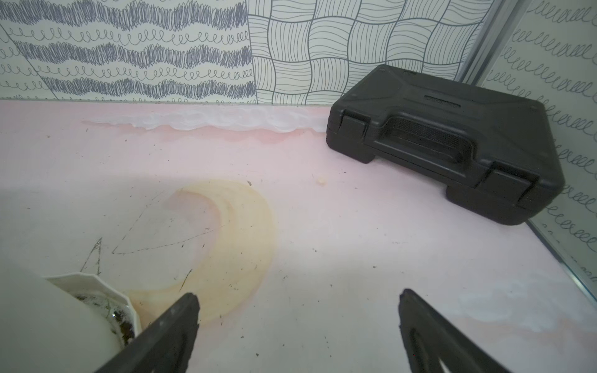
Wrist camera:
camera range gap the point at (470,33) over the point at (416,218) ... 12.0cm
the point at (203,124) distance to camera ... 34.7cm
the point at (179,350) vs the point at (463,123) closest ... The point at (179,350)
